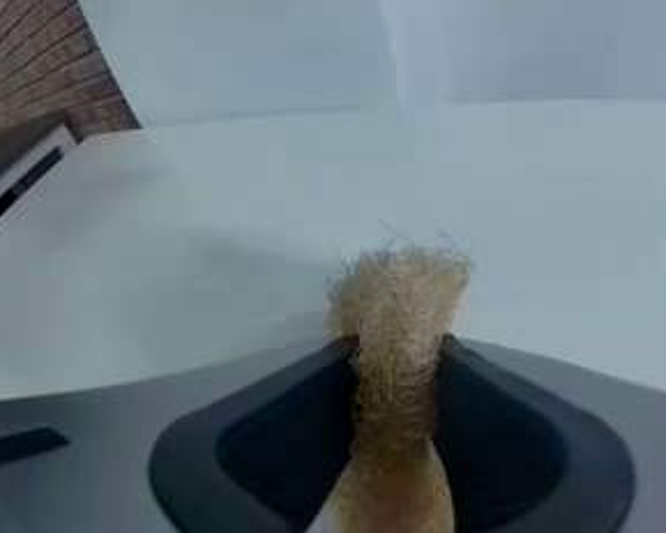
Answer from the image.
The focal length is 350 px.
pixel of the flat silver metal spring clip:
not in view
point column 376, row 167 camera range (cm):
24.4
depth of the white worktop seen at column 579, row 229 (cm):
15.9
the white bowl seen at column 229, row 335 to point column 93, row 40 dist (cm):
no white bowl in this image
tan fibre scrubber pixel:
column 397, row 308
